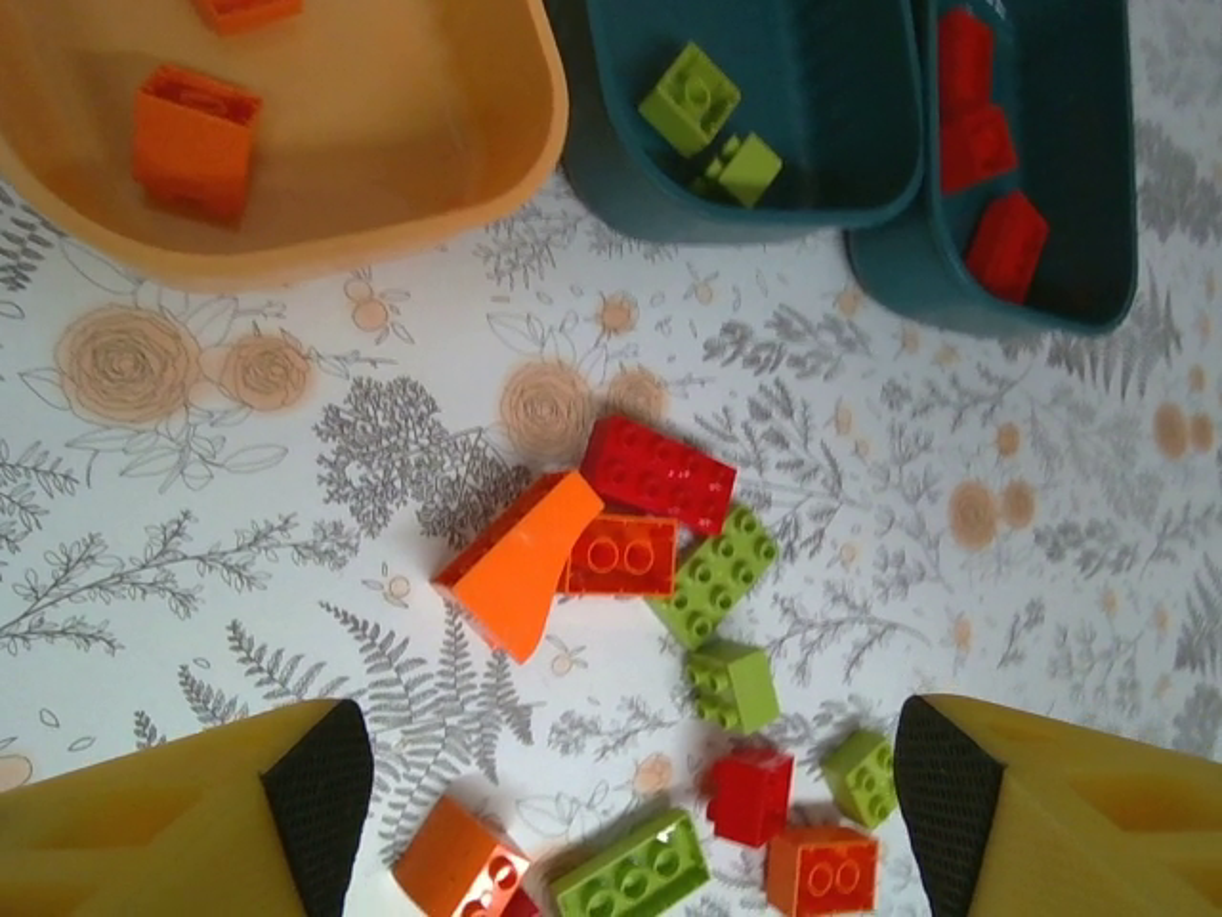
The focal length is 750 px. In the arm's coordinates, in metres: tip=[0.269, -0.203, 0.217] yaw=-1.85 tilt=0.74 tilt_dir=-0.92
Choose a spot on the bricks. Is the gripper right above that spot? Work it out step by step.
Bricks: pixel (659, 472)
Where the gripper would land: (365, 616)
Offset right in the image ≈ 0.110 m
Offset up in the image ≈ 0.054 m
Image right, in the arm's axes = (cos(yaw), sin(yaw)) = (cos(-1.85), sin(-1.85)) = (-0.276, -0.961)
Image up, in the arm's axes = (-sin(yaw), cos(yaw)) = (0.961, -0.276)
Move = offset right * image right + offset up * image up = 0.110 * (-0.276, -0.961) + 0.054 * (0.961, -0.276) = (0.022, -0.121) m
Target = tip + move = (0.269, -0.203) + (0.022, -0.121) = (0.291, -0.324) m
Distance to move = sqrt(0.022^2 + (-0.121)^2) = 0.123 m
Lined up (within 0.02 m)? 0.123 >= 0.02, so no
